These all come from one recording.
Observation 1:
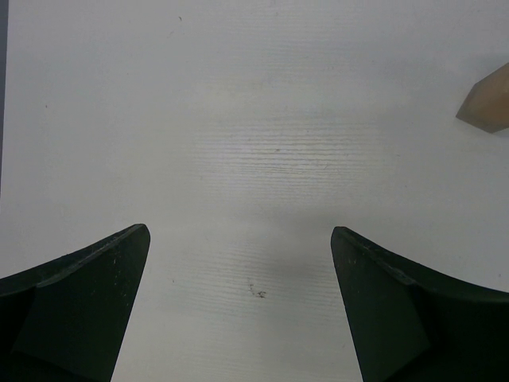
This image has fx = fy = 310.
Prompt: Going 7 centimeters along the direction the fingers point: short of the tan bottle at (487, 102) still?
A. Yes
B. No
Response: A.

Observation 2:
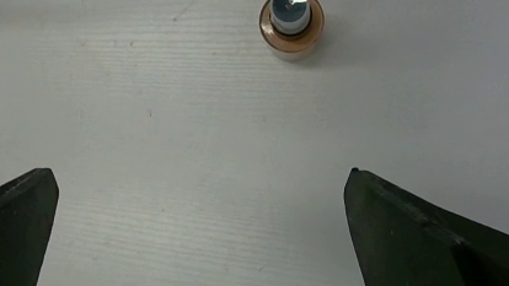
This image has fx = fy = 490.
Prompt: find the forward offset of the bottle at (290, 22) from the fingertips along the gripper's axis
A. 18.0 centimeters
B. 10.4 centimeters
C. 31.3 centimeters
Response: B.

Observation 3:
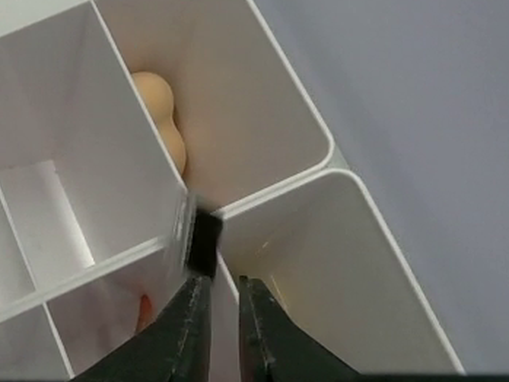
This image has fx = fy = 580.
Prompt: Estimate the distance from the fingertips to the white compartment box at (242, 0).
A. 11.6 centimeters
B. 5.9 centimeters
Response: A.

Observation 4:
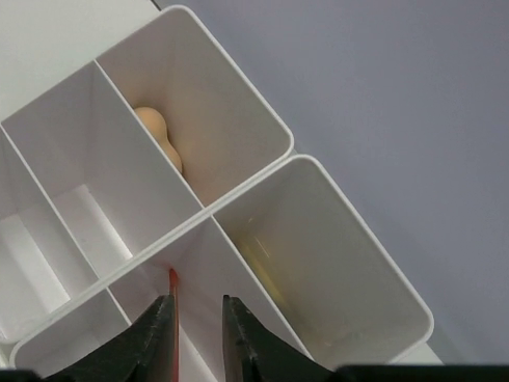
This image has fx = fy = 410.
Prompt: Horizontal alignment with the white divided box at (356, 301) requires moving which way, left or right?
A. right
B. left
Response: A.

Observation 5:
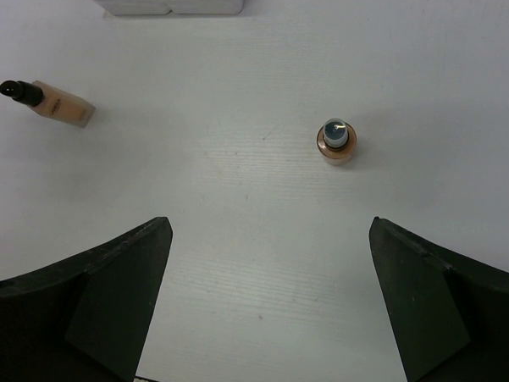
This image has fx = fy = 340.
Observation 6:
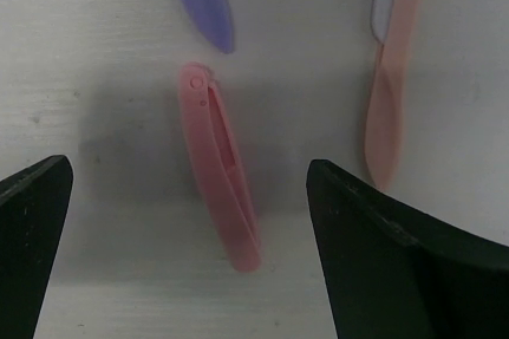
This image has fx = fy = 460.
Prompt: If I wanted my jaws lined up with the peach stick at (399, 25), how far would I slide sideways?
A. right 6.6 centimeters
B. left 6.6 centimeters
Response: A.

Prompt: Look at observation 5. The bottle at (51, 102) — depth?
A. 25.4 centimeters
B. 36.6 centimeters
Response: B.

